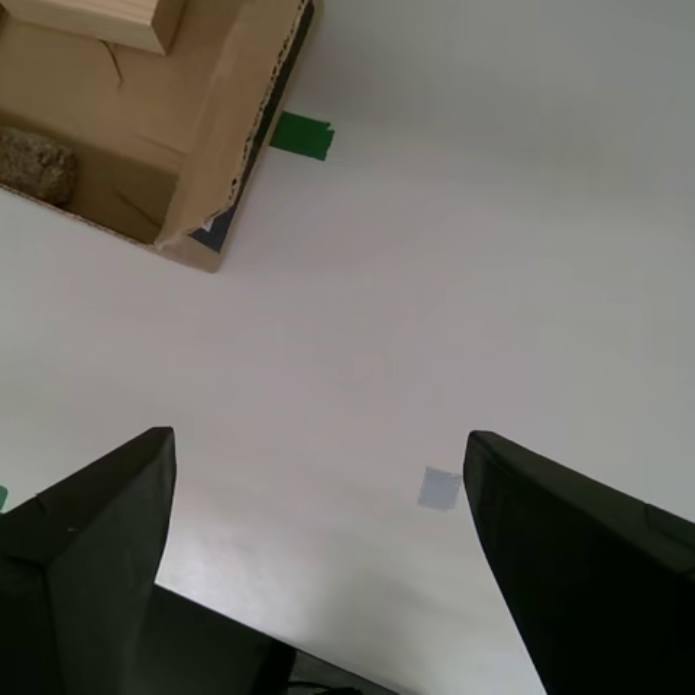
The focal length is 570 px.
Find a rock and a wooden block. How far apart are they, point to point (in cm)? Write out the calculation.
Rock: at (35, 165), depth ≈ 39.4 cm
Wooden block: at (144, 25), depth ≈ 36.4 cm
Gap in the image plane ≈ 11.7 cm
Depth gap = 39.4 − 36.4 = 3.0 cm
Straight-line distance = √(gap in the image plane² + depth gap²) = √(11.7² + 3.0²) = 12.1 cm
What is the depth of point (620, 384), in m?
0.35
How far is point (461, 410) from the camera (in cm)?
36.6
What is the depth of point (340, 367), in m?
0.38
